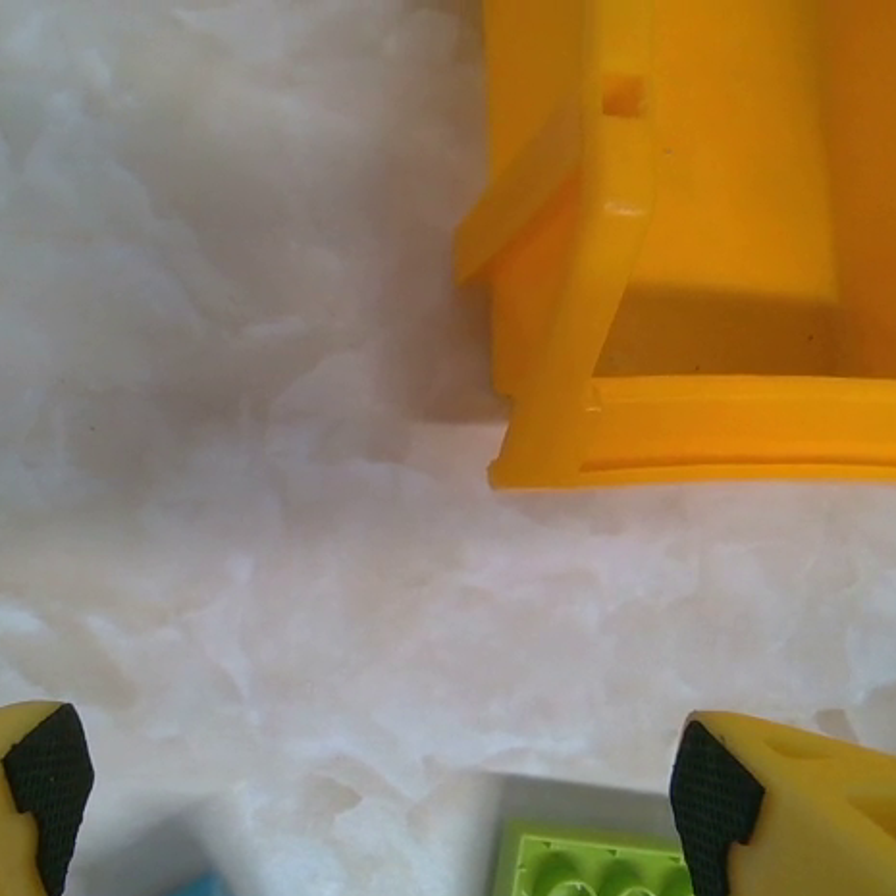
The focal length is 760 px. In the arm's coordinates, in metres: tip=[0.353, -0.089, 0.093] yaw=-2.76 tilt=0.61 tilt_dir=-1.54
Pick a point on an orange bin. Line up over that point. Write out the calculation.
Orange bin: at (729, 236)
Where the gripper would land: (295, 659)
Gap right in the image ≈ 0.114 m
Gap up in the image ≈ 0.109 m
Image right, in the arm's axes = (cos(yaw), sin(yaw)) = (cos(-2.76), sin(-2.76)) = (-0.928, -0.372)
Image up, in the arm's axes = (-sin(yaw), cos(yaw)) = (0.372, -0.928)
Move = gap right · image right + gap up · image up = 0.114 · (-0.928, -0.372) + 0.109 · (0.372, -0.928) = (-0.065, -0.144) m
Target = tip + move = (0.353, -0.089) + (-0.065, -0.144) = (0.288, -0.233) m
Length of the move = √((-0.065)² + (-0.144)²) = 0.158 m
Lined up before moving (within 0.02 m)? 0.158 ≥ 0.02, so no
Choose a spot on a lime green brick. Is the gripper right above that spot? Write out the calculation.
Lime green brick: at (559, 875)
Where the gripper would land: (295, 659)
Gap right in the image ≈ 0.059 m
Gap up in the image ≈ -0.047 m
Image right, in the arm's axes = (cos(yaw), sin(yaw)) = (cos(-2.76), sin(-2.76)) = (-0.928, -0.372)
Image up, in the arm's axes = (-sin(yaw), cos(yaw)) = (0.372, -0.928)
Move = gap right · image right + gap up · image up = 0.059 · (-0.928, -0.372) + (-0.047) · (0.372, -0.928) = (-0.072, 0.022) m
Target = tip + move = (0.353, -0.089) + (-0.072, 0.022) = (0.281, -0.067) m
Length of the move = √((-0.072)² + 0.022²) = 0.075 m
Lined up (within 0.02 m)? 0.075 ≥ 0.02, so no
